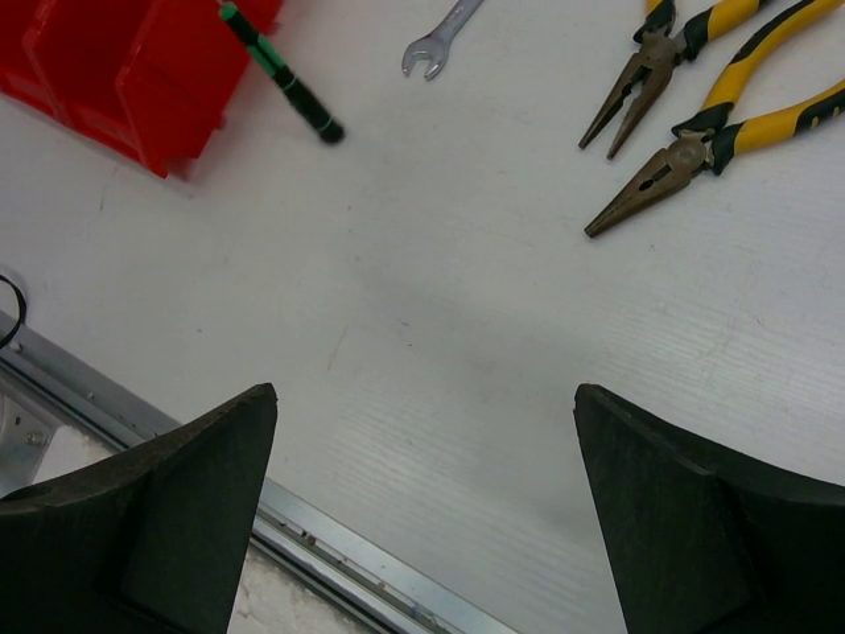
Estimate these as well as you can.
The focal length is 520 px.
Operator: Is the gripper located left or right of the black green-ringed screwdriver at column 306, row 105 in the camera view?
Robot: right
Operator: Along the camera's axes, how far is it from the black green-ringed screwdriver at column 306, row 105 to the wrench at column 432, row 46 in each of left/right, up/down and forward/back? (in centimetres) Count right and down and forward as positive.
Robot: 7.9, -4.1, 0.8
